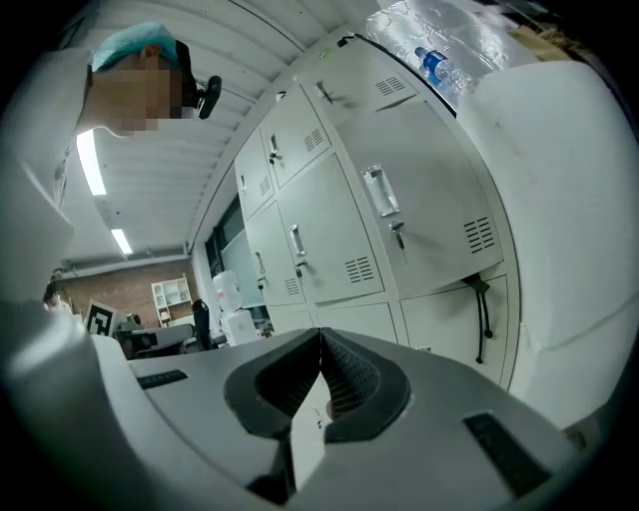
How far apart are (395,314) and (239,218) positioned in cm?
269.2

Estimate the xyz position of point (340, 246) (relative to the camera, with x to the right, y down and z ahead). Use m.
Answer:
(0.057, -0.029, 0.422)

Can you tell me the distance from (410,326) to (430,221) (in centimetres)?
26.5

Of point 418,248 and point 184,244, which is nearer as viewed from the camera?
point 418,248

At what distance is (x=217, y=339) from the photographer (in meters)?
1.992

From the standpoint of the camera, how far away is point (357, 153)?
0.284 m

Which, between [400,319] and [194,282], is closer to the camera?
[400,319]

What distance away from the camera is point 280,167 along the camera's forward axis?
21.10 inches

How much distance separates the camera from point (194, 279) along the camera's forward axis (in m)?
3.625

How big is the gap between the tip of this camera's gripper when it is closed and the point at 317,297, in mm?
392

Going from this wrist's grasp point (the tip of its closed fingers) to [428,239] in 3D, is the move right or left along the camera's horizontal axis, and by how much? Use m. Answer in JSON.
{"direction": "right", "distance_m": 0.212}

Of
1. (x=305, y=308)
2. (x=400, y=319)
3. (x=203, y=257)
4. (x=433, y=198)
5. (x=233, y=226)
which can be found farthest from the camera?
(x=203, y=257)

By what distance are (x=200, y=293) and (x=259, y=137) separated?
458.3 centimetres

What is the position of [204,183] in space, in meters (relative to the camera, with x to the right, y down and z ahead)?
(-1.886, -1.186, 1.951)

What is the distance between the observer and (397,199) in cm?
26.5

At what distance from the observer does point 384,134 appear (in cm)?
26.6

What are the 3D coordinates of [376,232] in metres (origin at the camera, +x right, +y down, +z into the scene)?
(0.141, -0.061, 0.363)

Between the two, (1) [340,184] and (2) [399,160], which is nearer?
(2) [399,160]

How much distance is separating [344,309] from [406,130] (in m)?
0.501

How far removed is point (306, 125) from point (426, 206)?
49.1cm

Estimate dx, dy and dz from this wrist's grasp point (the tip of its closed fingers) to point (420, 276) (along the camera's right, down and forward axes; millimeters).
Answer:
(198, -14, 150)

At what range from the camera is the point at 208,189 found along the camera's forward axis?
6.659 feet

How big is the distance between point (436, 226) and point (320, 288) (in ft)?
1.177

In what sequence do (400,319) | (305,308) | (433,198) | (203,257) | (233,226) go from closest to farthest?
(433,198)
(400,319)
(305,308)
(233,226)
(203,257)

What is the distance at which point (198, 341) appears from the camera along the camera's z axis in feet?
4.887

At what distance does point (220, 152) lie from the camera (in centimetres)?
156.2

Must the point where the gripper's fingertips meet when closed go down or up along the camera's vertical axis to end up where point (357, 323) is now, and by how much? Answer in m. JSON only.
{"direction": "down", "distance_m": 0.151}
